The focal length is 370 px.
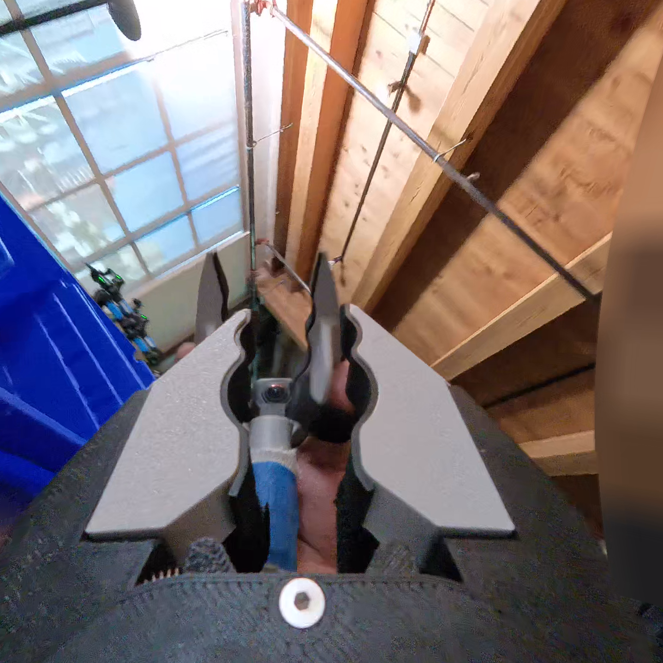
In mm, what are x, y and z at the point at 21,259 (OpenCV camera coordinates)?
(-357, -79, 402)

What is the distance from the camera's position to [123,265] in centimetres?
391.1

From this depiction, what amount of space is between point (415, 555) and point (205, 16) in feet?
11.768

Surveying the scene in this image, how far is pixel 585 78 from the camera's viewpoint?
2113 mm

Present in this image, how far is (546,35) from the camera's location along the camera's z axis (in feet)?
7.017

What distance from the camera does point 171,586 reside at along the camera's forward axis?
0.157 ft

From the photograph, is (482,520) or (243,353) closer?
(482,520)

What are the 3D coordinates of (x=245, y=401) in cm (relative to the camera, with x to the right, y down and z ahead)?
(-2.6, 2.2, 10.7)

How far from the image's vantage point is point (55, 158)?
265.8 cm

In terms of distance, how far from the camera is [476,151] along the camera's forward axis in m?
2.737

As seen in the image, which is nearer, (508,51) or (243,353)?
(243,353)

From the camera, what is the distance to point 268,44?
10.120 ft

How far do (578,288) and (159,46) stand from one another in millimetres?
3094

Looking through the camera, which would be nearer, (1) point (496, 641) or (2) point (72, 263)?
(1) point (496, 641)

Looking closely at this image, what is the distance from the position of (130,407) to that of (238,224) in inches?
198.71

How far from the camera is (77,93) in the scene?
8.135 ft

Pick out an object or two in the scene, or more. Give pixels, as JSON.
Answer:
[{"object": "bright paned window", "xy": [107, 134]}]

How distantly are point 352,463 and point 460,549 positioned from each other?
0.024m
